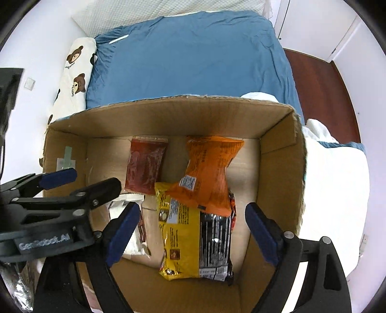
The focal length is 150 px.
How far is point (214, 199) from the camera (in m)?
0.162
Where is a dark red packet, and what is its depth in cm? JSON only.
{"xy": [146, 166], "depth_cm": 22.3}
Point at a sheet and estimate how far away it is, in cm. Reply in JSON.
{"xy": [188, 55], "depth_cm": 63.9}
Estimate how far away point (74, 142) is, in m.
0.216
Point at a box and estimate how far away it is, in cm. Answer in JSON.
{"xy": [277, 134], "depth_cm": 13.7}
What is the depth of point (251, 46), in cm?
56.4
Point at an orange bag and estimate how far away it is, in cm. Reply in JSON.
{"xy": [207, 173], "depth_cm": 16.4}
